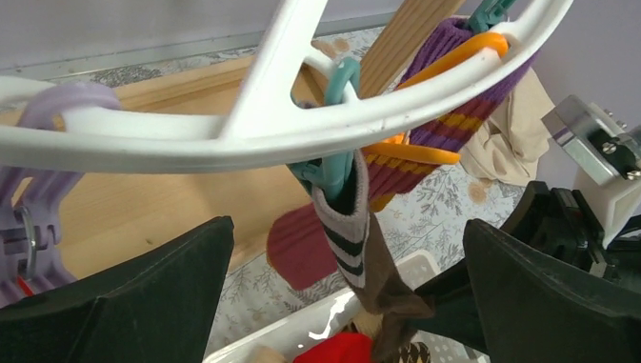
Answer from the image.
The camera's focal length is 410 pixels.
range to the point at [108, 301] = 3.1 inches
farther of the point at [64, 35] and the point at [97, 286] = The point at [64, 35]
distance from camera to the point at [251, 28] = 25.1 inches
